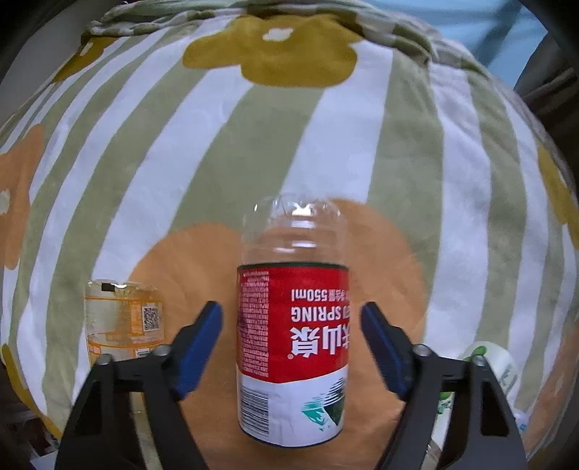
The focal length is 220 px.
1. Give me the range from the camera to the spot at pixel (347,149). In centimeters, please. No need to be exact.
16
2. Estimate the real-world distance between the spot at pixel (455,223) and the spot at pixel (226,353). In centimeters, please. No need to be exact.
20
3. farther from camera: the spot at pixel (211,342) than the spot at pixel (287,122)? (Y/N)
N
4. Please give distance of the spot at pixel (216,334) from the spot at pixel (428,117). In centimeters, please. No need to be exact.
27
